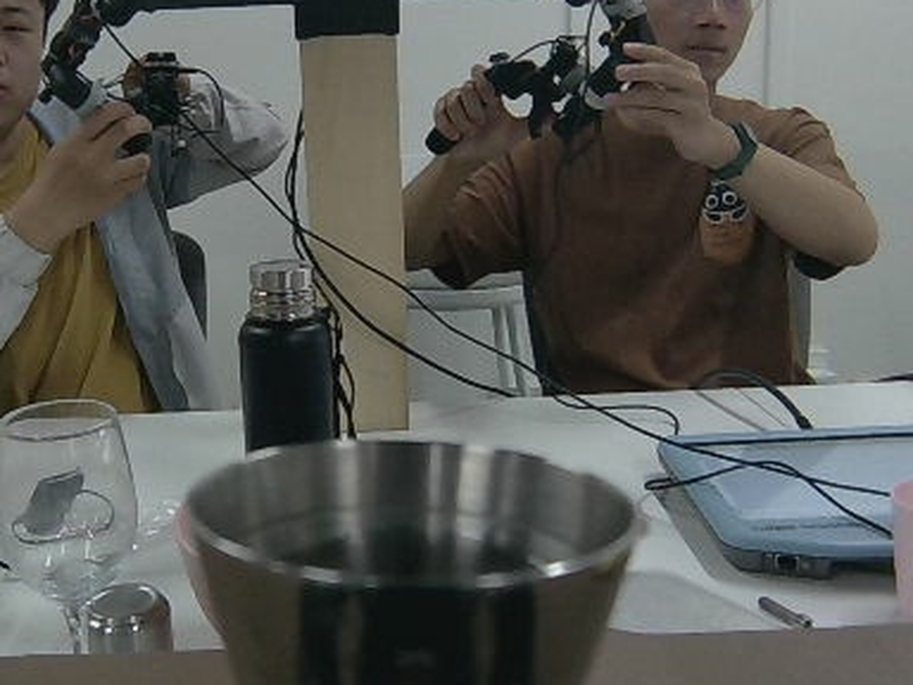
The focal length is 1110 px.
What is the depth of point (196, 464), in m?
1.058
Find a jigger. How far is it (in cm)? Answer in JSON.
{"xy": [412, 638], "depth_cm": 12.8}
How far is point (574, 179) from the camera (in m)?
1.515
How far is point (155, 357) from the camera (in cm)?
149.7
